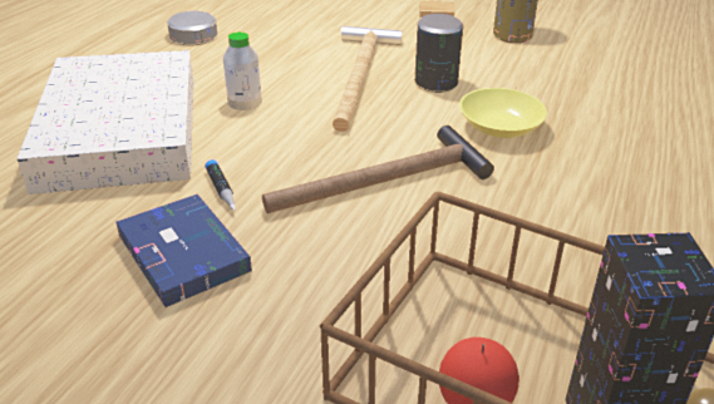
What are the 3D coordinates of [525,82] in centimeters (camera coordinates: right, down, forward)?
(28.7, -20.5, 117.0)

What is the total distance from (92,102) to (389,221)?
45.1cm

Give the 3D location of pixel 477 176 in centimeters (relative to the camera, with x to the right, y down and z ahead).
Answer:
(16.2, -3.4, 92.9)

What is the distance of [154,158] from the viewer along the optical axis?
0.910 m

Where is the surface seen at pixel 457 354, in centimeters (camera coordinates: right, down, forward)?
(8.9, 13.4, 61.5)

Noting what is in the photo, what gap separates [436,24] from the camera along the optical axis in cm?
108.7

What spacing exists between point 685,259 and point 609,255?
0.055 m

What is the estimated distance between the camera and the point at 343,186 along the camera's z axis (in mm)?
894

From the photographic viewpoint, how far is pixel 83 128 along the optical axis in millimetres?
935

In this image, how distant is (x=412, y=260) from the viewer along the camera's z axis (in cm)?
74.2

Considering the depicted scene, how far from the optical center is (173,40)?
4.181ft

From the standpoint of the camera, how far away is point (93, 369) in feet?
2.259

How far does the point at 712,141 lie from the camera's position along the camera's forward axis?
1018 mm

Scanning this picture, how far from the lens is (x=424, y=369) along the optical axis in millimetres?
558
